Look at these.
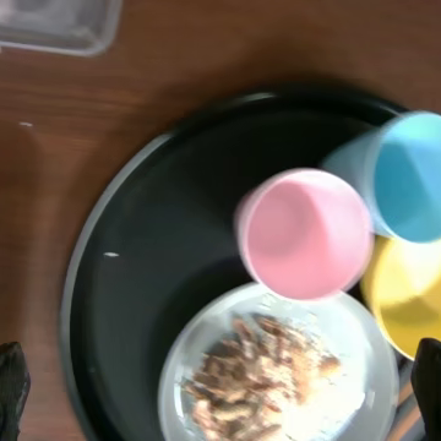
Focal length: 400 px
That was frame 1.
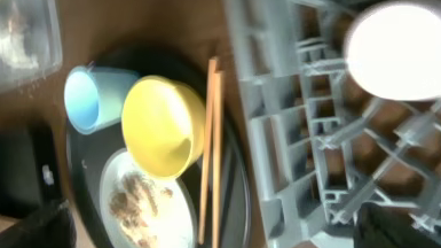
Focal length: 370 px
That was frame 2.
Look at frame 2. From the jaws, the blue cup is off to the left as seen in the photo.
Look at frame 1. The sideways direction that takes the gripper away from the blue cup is left.
